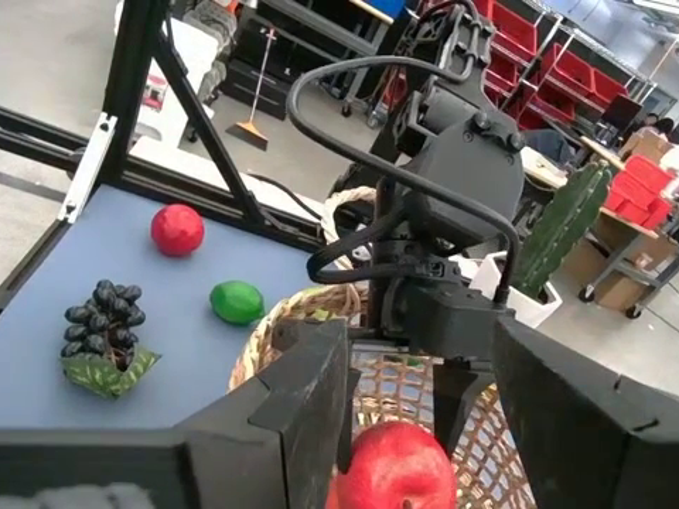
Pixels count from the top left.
- Euclidean distance the surface at (285, 400) to the surface at (498, 125): 23.3cm
- measured distance the surface at (522, 75) to the surface at (409, 444): 455.7cm
- the surface at (498, 125) camera depth: 25.5cm
- the surface at (522, 75) camera distance: 414.2cm
- farther object (the surface at (285, 400) | the surface at (260, 94)): the surface at (260, 94)
- distance from camera to the surface at (665, 382): 288.6cm
